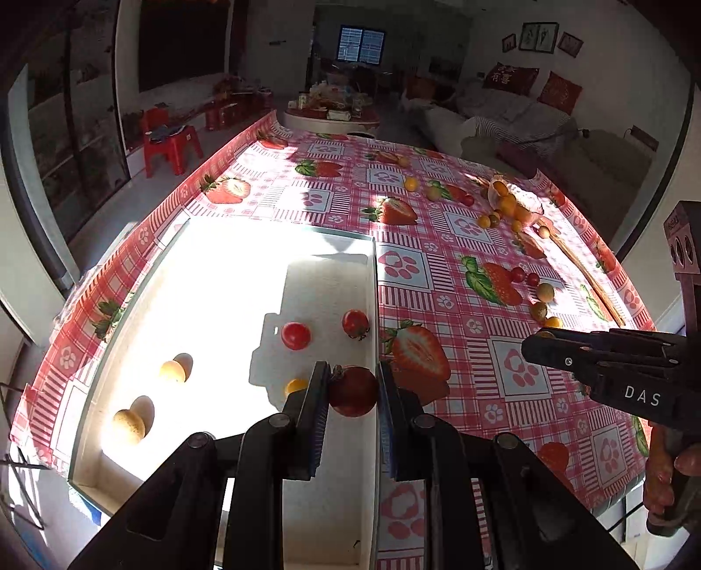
**Question:** Is the point at column 355, row 525 more remote from the camera than the point at column 193, row 153?
A: No
B: Yes
**Answer:** A

**Question:** Of the point at column 402, row 412 and the point at column 335, row 482, which lies nearer to the camera?
A: the point at column 402, row 412
B: the point at column 335, row 482
**Answer:** A

**Question:** Quick sanity check: the point at column 312, row 333 more than 55 centimetres out from the camera?
A: Yes
B: No
**Answer:** B

**Question:** For this image, is the camera closer to the point at column 352, row 248 or not, when compared with the point at column 299, row 122?
A: No
B: Yes
**Answer:** B

